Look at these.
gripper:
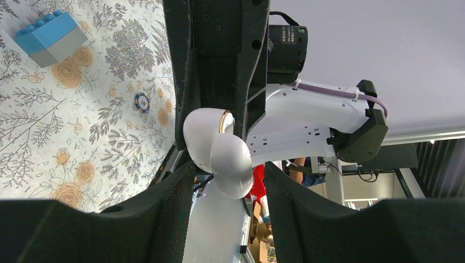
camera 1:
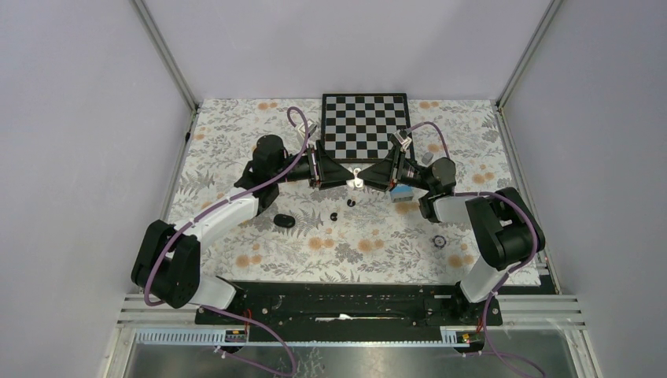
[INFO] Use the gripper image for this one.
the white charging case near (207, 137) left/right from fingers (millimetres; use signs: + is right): -13
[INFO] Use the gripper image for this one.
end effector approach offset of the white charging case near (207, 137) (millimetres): 5
